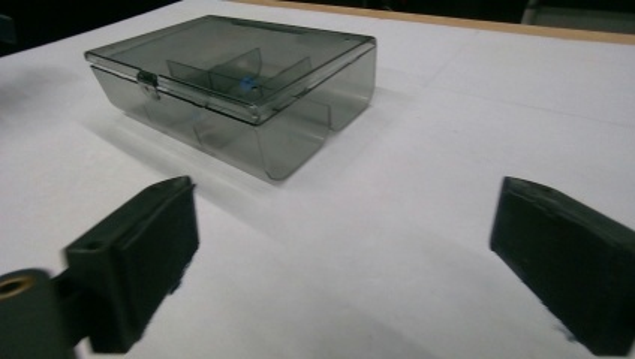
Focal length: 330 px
- Estimate the distance from the camera to the spot at x=237, y=232.
- 16.8 centimeters.
- Give me the range from the camera to the spot at x=279, y=45.
- 28.1 centimeters.
- Of the spot at x=541, y=264 and the spot at x=89, y=166, which sits deeper in the scene?
- The spot at x=89, y=166.
- closer one? the spot at x=545, y=175 / the spot at x=77, y=57
- The spot at x=545, y=175.
- From where this photo was taken, how far away is the spot at x=390, y=337?
- 12.2 centimeters.
- Distance between the spot at x=237, y=232 and the spot at x=545, y=175 please
- 17.1 centimeters.
